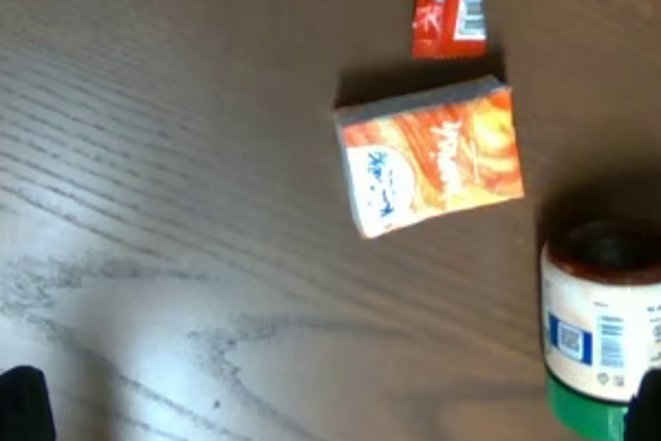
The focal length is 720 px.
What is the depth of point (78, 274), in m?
0.317
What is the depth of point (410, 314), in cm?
35.1
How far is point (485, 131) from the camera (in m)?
0.296
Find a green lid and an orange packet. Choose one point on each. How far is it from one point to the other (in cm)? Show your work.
Green lid: pixel (589, 417), depth ≈ 32.1 cm
Orange packet: pixel (428, 142), depth ≈ 29.3 cm
Offset in the image plane ≈ 14.5 cm
Depth offset = 32.1 - 29.3 = 2.8 cm
Straight-line distance = sqrt(offset in the image plane^2 + depth offset^2) = sqrt(14.5^2 + 2.8^2) = 14.8 cm
